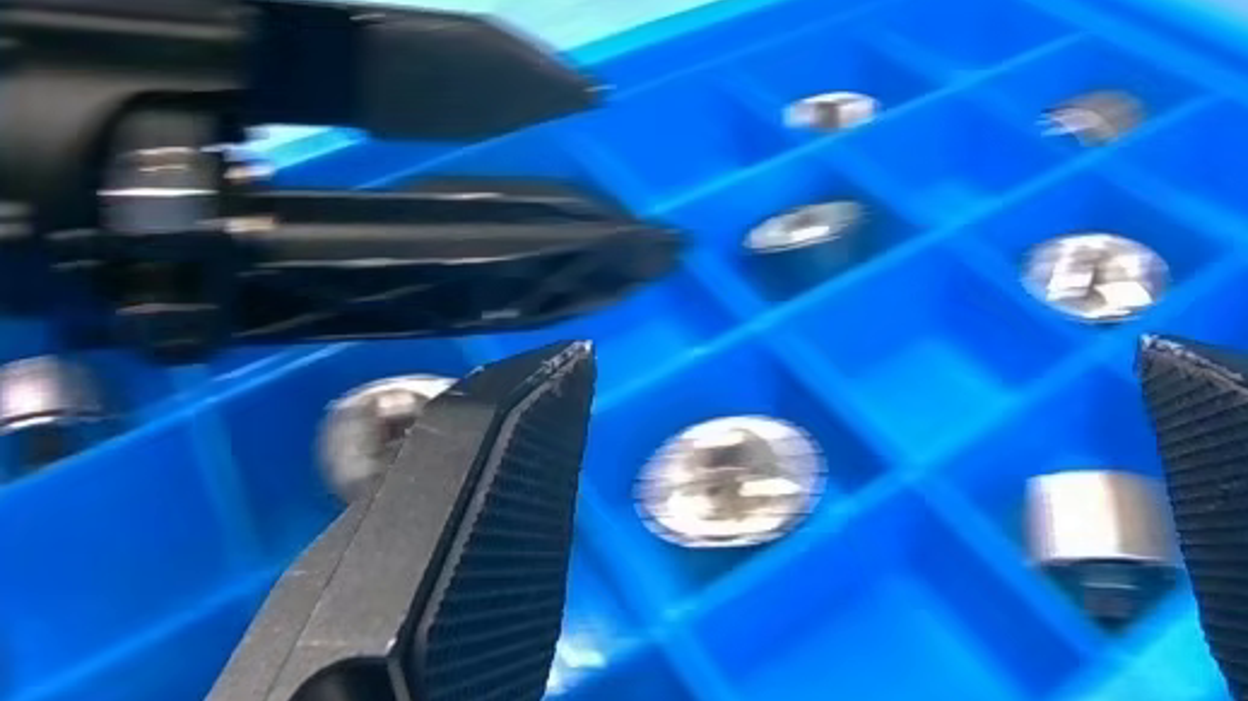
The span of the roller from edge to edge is 40 mm.
